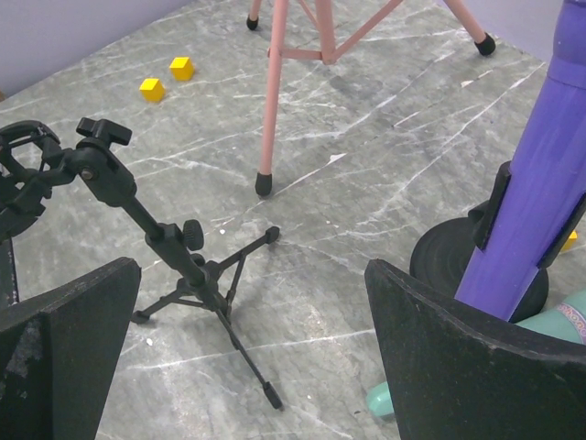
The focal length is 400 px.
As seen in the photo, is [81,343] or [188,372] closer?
[81,343]

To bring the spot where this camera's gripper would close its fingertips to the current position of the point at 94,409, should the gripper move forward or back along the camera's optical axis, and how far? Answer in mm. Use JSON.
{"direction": "back", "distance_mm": 38}

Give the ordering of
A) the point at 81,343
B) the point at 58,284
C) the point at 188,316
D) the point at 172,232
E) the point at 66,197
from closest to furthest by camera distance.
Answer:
the point at 81,343
the point at 172,232
the point at 188,316
the point at 58,284
the point at 66,197

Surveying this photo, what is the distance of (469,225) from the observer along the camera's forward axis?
0.397m

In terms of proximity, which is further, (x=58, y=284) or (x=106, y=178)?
(x=58, y=284)

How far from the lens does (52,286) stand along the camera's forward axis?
0.457 meters

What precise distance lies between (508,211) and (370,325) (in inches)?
8.01

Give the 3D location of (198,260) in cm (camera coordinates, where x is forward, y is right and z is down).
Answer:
(33.9, -8.2, 3.5)

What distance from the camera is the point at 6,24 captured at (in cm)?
65.6

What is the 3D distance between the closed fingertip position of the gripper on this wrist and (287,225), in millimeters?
300

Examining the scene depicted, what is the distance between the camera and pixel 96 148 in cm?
20.2

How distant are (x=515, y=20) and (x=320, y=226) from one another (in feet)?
1.232

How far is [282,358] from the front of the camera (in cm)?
37.2

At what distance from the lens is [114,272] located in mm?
126

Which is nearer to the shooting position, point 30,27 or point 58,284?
point 58,284

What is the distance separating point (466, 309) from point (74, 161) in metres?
0.191

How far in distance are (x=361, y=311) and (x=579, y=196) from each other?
22.8cm

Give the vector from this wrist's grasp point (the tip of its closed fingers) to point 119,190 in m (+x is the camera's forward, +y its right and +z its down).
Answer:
(0.067, -0.081, -0.035)

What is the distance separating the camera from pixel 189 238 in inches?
10.58

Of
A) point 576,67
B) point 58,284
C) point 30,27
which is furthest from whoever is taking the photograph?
point 30,27

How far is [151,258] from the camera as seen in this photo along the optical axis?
455 mm

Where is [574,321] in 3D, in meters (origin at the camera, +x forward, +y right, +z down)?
(0.317, 0.214, 0.077)

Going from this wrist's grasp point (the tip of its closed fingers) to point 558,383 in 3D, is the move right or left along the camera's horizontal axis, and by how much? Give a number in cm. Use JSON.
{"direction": "right", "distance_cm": 5.1}

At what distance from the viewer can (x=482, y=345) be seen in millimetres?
73

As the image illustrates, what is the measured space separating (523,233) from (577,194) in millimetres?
28

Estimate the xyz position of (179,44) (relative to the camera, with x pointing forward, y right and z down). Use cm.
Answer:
(68.3, -20.1, -30.9)

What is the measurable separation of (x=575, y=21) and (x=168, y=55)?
64.0 cm
